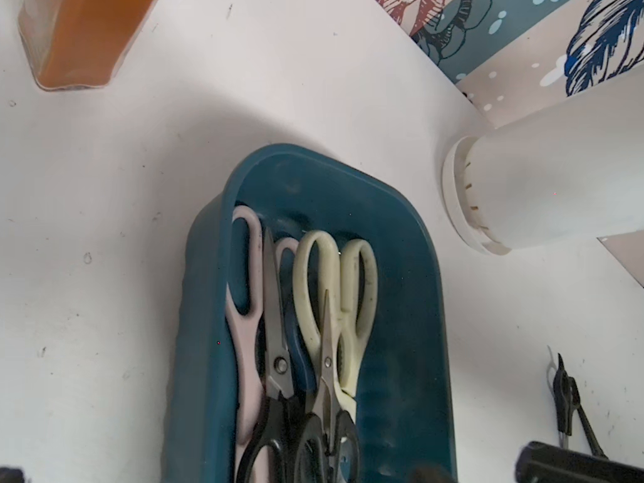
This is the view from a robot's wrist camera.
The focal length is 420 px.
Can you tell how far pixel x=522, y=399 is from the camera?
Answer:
Roughly 47.9 cm.
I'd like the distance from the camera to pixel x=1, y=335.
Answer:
Roughly 16.2 cm.
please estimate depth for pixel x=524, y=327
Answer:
Roughly 51.4 cm.
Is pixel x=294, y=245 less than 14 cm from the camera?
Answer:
No.
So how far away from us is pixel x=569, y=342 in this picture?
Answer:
Roughly 58.6 cm.
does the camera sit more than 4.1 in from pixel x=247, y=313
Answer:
Yes.
